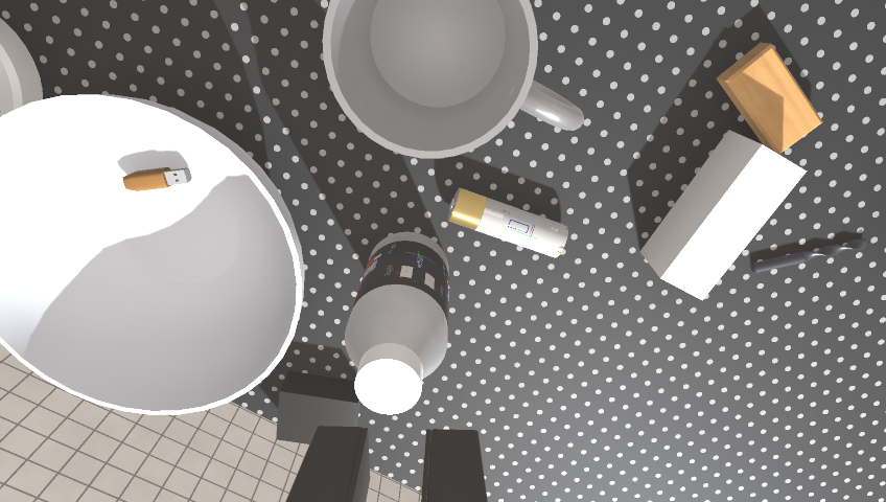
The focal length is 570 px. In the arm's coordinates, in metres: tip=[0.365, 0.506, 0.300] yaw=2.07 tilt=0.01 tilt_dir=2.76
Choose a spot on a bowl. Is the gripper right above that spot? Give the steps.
Bowl: pixel (141, 259)
Spot straight below the gripper: (435, 158)
Gap right in the image ≈ -0.187 m
Gap up in the image ≈ -0.069 m
Image right, in the arm's axes = (cos(yaw), sin(yaw)) = (cos(2.07), sin(2.07)) = (-0.479, 0.878)
Image up, in the arm's axes = (-sin(yaw), cos(yaw)) = (-0.878, -0.479)
Move = gap right × image right + gap up × image up = -0.187 × (-0.479, 0.878) + (-0.069) × (-0.878, -0.479) = (0.150, -0.131) m
Target = tip + move = (0.365, 0.506) + (0.150, -0.131) = (0.515, 0.375) m
Length of the move = √(0.150² + (-0.131)²) = 0.199 m
Lined up (within 0.02 m)? 0.199 ≥ 0.02, so no
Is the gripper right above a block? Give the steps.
Block: pixel (720, 213)
Spot straight below the gripper: (435, 158)
Gap right in the image ≈ 0.156 m
Gap up in the image ≈ -0.017 m
Image right, in the arm's axes = (cos(yaw), sin(yaw)) = (cos(2.07), sin(2.07)) = (-0.479, 0.878)
Image up, in the arm's axes = (-sin(yaw), cos(yaw)) = (-0.878, -0.479)
Move = gap right × image right + gap up × image up = 0.156 × (-0.479, 0.878) + (-0.017) × (-0.878, -0.479) = (-0.060, 0.145) m
Target = tip + move = (0.365, 0.506) + (-0.060, 0.145) = (0.305, 0.651) m
Length of the move = √((-0.060)² + 0.145²) = 0.157 m
Lined up (within 0.02 m)? 0.157 ≥ 0.02, so no
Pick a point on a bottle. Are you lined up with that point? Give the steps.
Bottle: pixel (399, 321)
Spot straight below the gripper: (435, 158)
Gap right in the image ≈ -0.013 m
Gap up in the image ≈ -0.053 m
Image right, in the arm's axes = (cos(yaw), sin(yaw)) = (cos(2.07), sin(2.07)) = (-0.479, 0.878)
Image up, in the arm's axes = (-sin(yaw), cos(yaw)) = (-0.878, -0.479)
Move = gap right × image right + gap up × image up = -0.013 × (-0.479, 0.878) + (-0.053) × (-0.878, -0.479) = (0.053, 0.014) m
Target = tip + move = (0.365, 0.506) + (0.053, 0.014) = (0.418, 0.520) m
Length of the move = √(0.053² + 0.014²) = 0.055 m
Lined up (within 0.02 m)? 0.055 ≥ 0.02, so no
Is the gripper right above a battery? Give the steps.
Battery: pixel (508, 223)
Spot straight below the gripper: (435, 158)
Gap right in the image ≈ 0.044 m
Gap up in the image ≈ -0.032 m
Image right, in the arm's axes = (cos(yaw), sin(yaw)) = (cos(2.07), sin(2.07)) = (-0.479, 0.878)
Image up, in the arm's axes = (-sin(yaw), cos(yaw)) = (-0.878, -0.479)
Move = gap right × image right + gap up × image up = 0.044 × (-0.479, 0.878) + (-0.032) × (-0.878, -0.479) = (0.007, 0.054) m
Target = tip + move = (0.365, 0.506) + (0.007, 0.054) = (0.372, 0.560) m
Length of the move = √(0.007² + 0.054²) = 0.054 m
Lined up (within 0.02 m)? 0.054 ≥ 0.02, so no
